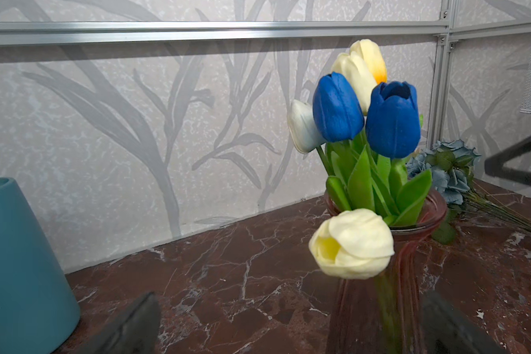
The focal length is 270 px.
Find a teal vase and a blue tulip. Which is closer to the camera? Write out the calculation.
Teal vase: at (2, 271), depth ≈ 30.1 cm
Blue tulip: at (338, 115), depth ≈ 16.7 cm
Comparison: 16.7 < 30.1
Answer: blue tulip
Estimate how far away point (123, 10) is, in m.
0.465
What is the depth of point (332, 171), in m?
0.205
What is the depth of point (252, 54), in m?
0.583
